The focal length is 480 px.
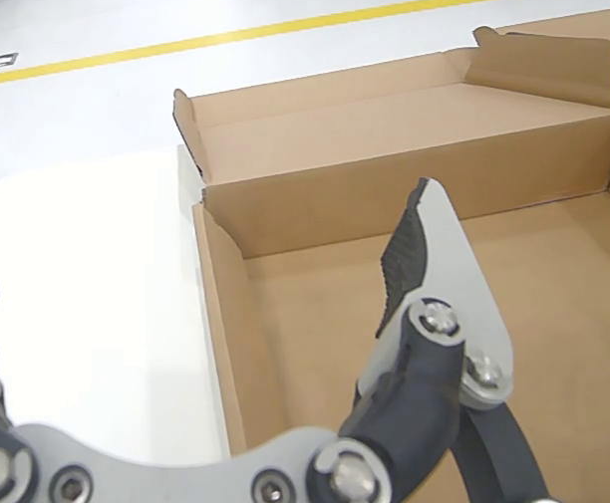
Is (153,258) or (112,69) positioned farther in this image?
(112,69)

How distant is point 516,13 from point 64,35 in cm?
199.1

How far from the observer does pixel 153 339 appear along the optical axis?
346 mm

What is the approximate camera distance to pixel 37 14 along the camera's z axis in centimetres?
216.0

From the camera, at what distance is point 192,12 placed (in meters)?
2.113

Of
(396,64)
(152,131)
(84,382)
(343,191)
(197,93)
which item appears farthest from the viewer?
(197,93)

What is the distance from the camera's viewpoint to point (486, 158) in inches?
15.01

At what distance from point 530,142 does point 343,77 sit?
0.251 m

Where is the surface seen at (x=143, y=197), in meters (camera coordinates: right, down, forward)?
(-0.149, -0.047, 0.432)

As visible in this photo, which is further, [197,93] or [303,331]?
[197,93]

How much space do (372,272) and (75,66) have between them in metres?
1.945

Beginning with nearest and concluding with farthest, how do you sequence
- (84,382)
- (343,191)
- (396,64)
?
(84,382) → (343,191) → (396,64)

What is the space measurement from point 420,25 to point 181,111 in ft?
5.952

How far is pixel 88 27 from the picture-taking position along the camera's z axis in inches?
80.50

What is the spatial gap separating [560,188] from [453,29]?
5.854 feet

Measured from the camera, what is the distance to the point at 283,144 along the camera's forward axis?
1.359 ft

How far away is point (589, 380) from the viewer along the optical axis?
0.329 meters

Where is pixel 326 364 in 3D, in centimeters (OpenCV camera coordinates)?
(1.1, 6.8, 32.6)

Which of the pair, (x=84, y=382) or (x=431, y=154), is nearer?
(x=84, y=382)

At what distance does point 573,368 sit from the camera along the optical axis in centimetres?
33.4

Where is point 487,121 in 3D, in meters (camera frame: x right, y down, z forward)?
(0.141, -0.102, 0.406)

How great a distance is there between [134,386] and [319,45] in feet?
6.008

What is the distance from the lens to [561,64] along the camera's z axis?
437mm
